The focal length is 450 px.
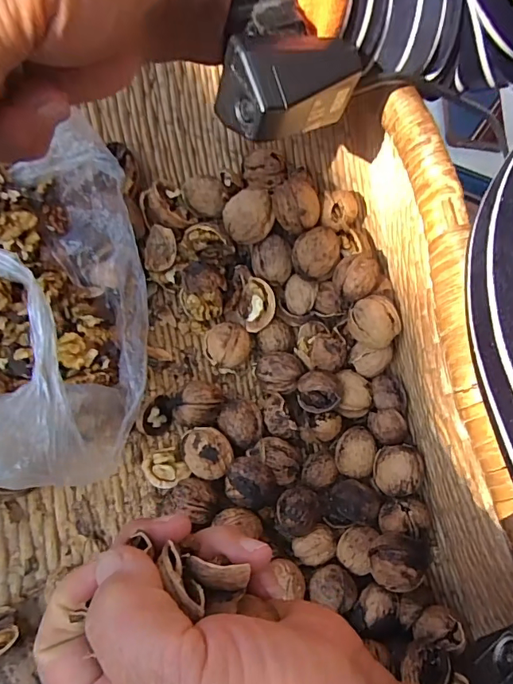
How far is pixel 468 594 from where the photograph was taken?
0.234 metres

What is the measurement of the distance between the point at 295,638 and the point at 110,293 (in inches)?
10.08

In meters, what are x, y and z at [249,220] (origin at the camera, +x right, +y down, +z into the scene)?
(0.000, -0.072, 0.334)

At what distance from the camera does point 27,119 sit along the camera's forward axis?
0.630ft

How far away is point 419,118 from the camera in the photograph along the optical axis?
27.4 centimetres

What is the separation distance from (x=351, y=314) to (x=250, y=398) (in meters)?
0.100

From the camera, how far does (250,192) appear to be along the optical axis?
0.333 m

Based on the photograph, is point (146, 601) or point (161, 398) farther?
point (161, 398)

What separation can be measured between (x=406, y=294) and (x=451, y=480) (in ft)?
0.383

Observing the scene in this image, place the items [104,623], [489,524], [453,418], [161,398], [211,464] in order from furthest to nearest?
[161,398] → [211,464] → [453,418] → [489,524] → [104,623]

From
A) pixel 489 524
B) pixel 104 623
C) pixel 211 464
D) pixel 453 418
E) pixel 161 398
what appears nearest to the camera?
pixel 104 623

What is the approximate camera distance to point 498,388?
0.581 feet

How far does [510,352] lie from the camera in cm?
17.1

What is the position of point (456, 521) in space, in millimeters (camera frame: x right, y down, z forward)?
(116, 106, 231)

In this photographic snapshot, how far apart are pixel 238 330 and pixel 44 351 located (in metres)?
0.139

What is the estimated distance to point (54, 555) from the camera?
0.275 meters

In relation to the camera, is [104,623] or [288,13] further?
[288,13]

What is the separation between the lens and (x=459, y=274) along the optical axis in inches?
9.34

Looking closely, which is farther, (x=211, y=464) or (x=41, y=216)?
(x=41, y=216)

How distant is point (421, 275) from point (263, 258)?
121 mm

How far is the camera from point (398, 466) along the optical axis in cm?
26.6

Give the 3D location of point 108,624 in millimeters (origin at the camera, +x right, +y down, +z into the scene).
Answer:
(-42, 83, 121)

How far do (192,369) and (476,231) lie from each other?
214mm
